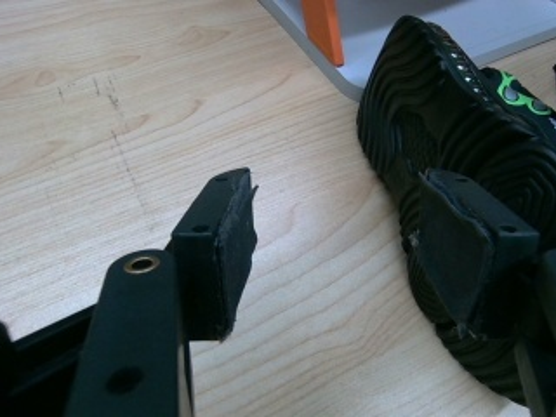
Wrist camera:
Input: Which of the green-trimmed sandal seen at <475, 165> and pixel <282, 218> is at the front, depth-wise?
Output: The green-trimmed sandal seen at <475, 165>.
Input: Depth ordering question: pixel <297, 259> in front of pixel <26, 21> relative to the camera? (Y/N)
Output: Y.
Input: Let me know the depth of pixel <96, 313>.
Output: About 6.5 cm.
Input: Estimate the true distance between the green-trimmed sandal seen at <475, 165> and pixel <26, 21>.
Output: About 31.1 cm.
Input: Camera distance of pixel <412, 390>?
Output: About 15.3 cm.
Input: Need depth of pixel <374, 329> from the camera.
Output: About 16.7 cm.
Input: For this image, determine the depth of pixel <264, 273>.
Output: About 18.1 cm.
